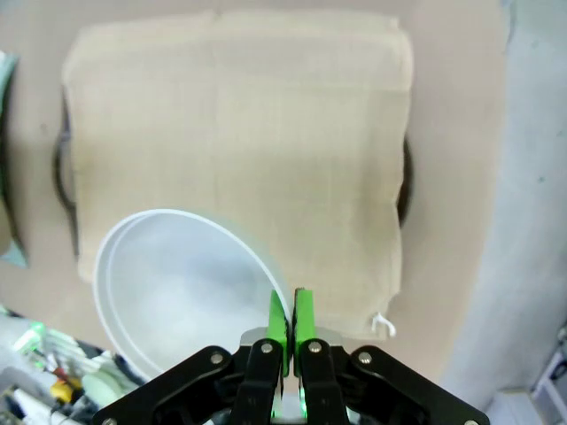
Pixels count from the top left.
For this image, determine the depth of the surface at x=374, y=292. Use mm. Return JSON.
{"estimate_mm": 352}

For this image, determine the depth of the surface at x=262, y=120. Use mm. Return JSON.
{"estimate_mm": 330}

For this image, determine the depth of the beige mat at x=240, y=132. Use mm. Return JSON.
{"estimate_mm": 339}

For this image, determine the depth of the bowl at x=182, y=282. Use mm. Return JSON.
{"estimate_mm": 189}

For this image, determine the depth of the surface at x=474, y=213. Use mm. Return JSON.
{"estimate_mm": 302}

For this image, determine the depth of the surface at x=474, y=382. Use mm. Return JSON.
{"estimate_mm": 1231}

